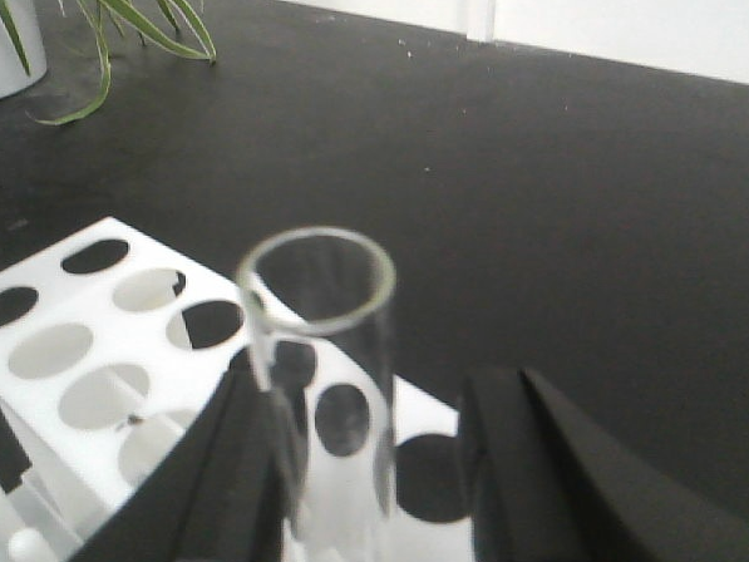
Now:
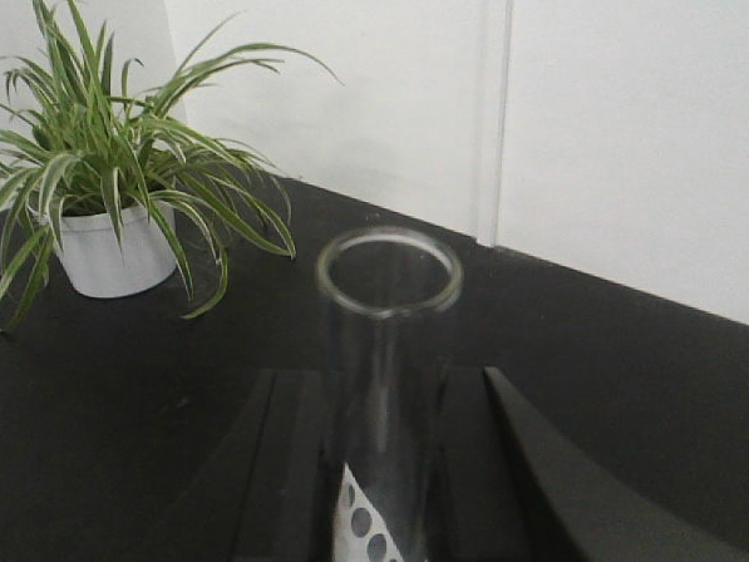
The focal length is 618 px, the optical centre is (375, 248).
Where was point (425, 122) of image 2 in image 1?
out of view
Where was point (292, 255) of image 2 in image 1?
[211, 58]
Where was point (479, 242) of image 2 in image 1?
[471, 37]
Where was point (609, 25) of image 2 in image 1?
out of view
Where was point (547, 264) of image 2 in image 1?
[564, 56]
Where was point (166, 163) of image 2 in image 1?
out of view
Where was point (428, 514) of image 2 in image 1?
on the gripper
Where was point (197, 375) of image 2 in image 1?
[48, 192]
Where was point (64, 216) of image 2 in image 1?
out of view
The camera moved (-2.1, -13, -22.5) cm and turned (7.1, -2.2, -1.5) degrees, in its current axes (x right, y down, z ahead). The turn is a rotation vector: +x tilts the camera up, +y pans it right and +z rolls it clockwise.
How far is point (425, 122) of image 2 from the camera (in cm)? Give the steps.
Same point in image 1: out of view, so can't triangulate
Depth ~ 90.1 cm
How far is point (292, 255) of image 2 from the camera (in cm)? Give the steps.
Same point in image 1: (211, 58)
Lens distortion: small
Without the rotation = (211, 58) rotated by (-7.1, 2.2, 1.5) degrees = (244, 137)
Disparity in y = 137 - 255 = -118 px
Pixels from centre = 137 - 248 = -111 px
Depth = (focal length * move down - pixels from centre * move ahead) / disparity = (618 * (-13) - (-111) * (-22.5)) / (-118) = (-8034 - 2497.5) / (-118) = -10531.5 / (-118) = 89.2 cm
